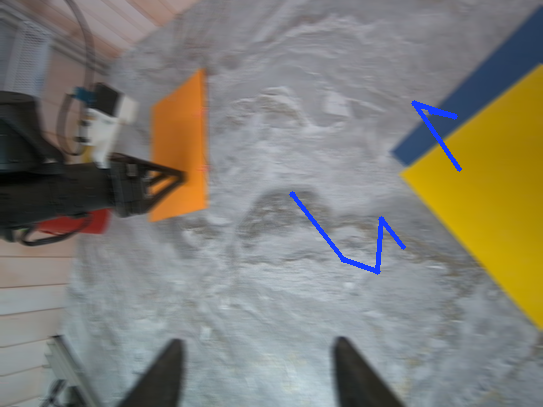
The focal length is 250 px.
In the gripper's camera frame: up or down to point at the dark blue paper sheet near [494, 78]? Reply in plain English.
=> In the picture, up.
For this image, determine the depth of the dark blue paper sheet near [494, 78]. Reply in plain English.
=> The camera is 17.6 cm from the dark blue paper sheet near [494, 78].
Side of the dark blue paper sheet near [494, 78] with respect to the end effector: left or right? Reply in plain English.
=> Right.
